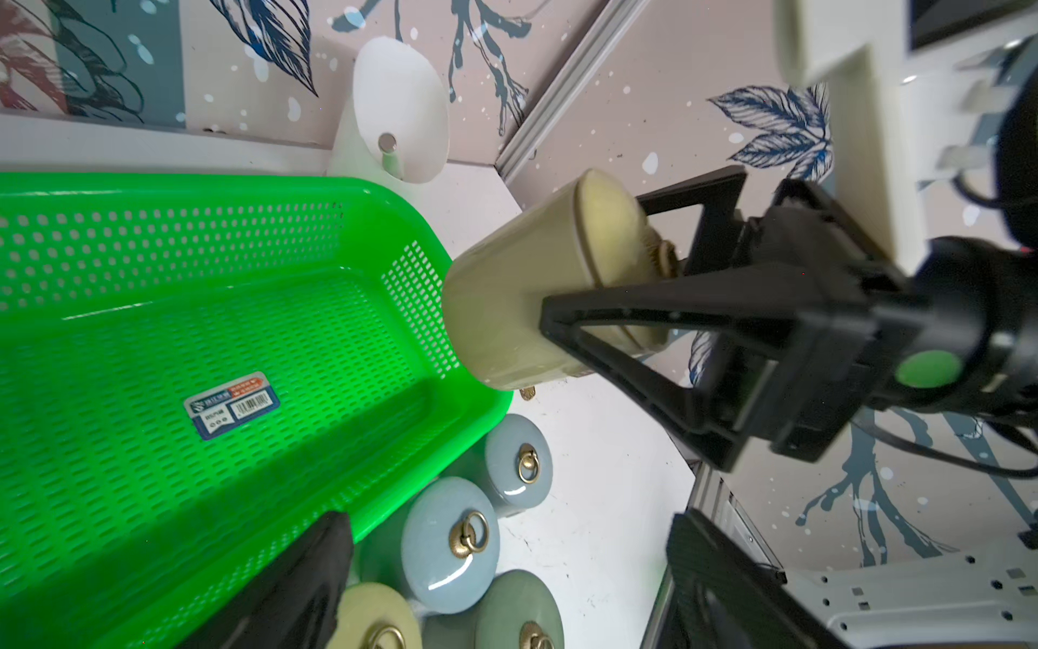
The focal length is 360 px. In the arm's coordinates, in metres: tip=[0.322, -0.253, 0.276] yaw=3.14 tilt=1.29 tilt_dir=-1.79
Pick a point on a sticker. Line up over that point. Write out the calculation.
Sticker: at (243, 399)
Going straight down, the gripper lands at: (285, 619)
Error right in the image ~ -0.084 m
Error up in the image ~ 0.128 m
Image right, in the arm's axes = (cos(yaw), sin(yaw)) = (cos(3.14), sin(3.14)) = (-1.000, 0.002)
Image up, in the arm's axes = (-sin(yaw), cos(yaw)) = (-0.002, -1.000)
Move = error right * image right + error up * image up = -0.084 * (-1.000, 0.002) + 0.128 * (-0.002, -1.000) = (0.084, -0.128) m
Target = tip + move = (0.322, -0.253) + (0.084, -0.128) = (0.406, -0.381) m
Distance to move = sqrt(0.084**2 + (-0.128)**2) = 0.153 m
Already lined up (within 0.02 m)? 0.153 >= 0.02, so no
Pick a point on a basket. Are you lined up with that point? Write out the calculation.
Basket: at (178, 287)
Going straight down, the gripper lands at: (285, 619)
Error right in the image ~ -0.161 m
Error up in the image ~ 0.191 m
Image right, in the arm's axes = (cos(yaw), sin(yaw)) = (cos(3.14), sin(3.14)) = (-1.000, 0.002)
Image up, in the arm's axes = (-sin(yaw), cos(yaw)) = (-0.002, -1.000)
Move = error right * image right + error up * image up = -0.161 * (-1.000, 0.002) + 0.191 * (-0.002, -1.000) = (0.161, -0.191) m
Target = tip + move = (0.322, -0.253) + (0.161, -0.191) = (0.483, -0.444) m
Distance to move = sqrt(0.161**2 + (-0.191)**2) = 0.250 m
Lined up (within 0.02 m)? 0.250 >= 0.02, so no
